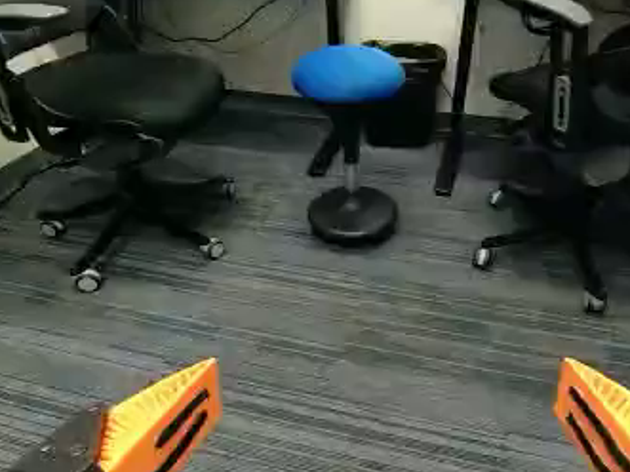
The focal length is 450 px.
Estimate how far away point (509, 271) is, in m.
1.496
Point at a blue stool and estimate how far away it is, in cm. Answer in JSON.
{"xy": [345, 78], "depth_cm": 121.3}
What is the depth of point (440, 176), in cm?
189.0
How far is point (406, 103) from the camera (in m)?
2.004
